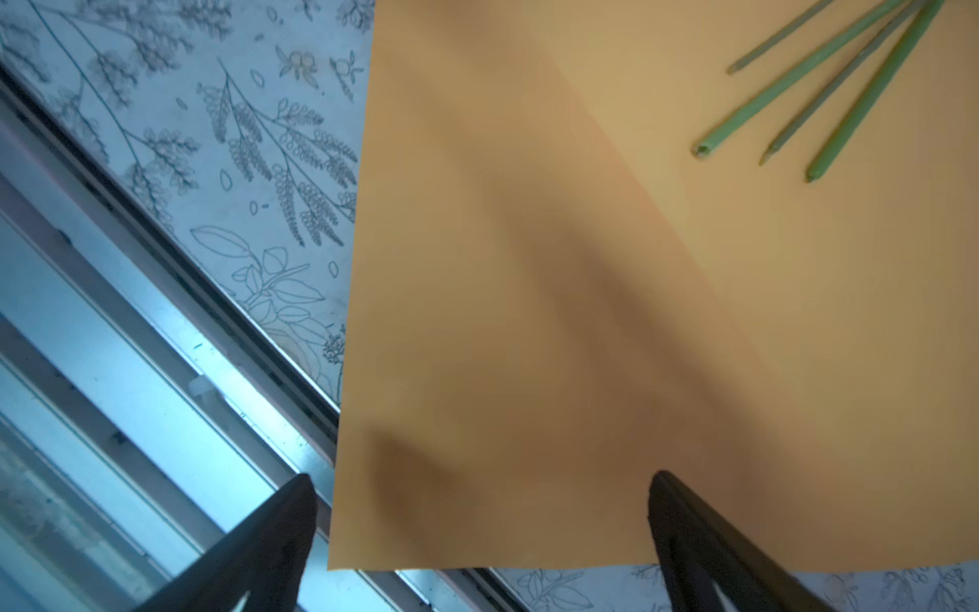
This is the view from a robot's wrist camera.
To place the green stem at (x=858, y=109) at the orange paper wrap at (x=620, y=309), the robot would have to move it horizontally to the left in the image.
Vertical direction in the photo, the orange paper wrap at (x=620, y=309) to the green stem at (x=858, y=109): up.
